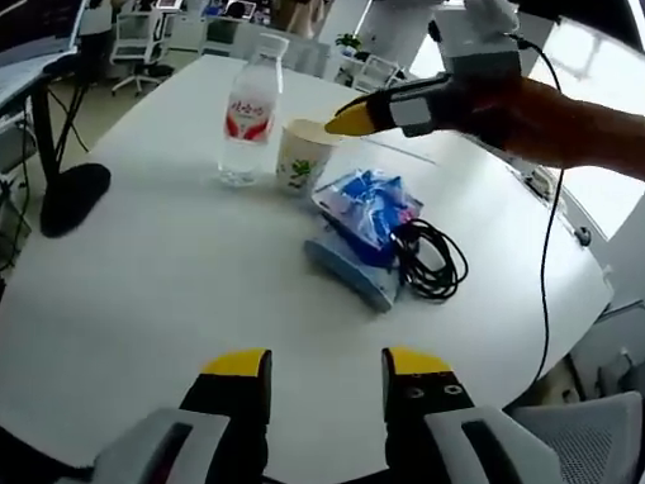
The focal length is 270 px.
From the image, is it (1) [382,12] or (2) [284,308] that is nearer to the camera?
(2) [284,308]

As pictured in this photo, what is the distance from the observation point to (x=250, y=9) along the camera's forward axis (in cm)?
213.7

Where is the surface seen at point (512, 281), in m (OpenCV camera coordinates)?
(0.333, 0.073, 0.381)

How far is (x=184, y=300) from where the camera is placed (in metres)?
0.18

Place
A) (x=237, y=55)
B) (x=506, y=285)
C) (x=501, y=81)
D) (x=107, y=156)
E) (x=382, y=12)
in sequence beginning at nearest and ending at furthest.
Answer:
1. (x=501, y=81)
2. (x=107, y=156)
3. (x=506, y=285)
4. (x=237, y=55)
5. (x=382, y=12)

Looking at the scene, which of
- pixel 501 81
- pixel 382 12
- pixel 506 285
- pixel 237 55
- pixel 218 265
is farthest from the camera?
pixel 382 12

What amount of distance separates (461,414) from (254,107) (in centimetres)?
27.3

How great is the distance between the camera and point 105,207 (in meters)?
0.21

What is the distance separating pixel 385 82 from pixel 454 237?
10.903 feet

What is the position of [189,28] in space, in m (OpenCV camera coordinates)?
(-2.356, -3.689, 3.112)

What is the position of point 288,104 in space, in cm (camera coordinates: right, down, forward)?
(-8.3, -32.5, 57.3)

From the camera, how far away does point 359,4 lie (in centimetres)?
381.4

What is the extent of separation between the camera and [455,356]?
0.769ft

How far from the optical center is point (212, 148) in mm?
338

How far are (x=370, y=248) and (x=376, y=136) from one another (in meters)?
0.45

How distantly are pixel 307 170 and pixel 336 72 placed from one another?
3408 millimetres

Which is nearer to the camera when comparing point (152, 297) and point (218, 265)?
point (152, 297)

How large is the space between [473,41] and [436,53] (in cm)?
451.7

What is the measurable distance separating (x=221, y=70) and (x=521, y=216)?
105.8 centimetres

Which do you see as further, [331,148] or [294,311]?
[331,148]

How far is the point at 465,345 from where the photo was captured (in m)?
0.25

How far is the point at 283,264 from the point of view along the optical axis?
247 millimetres

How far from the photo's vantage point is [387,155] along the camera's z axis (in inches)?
21.51
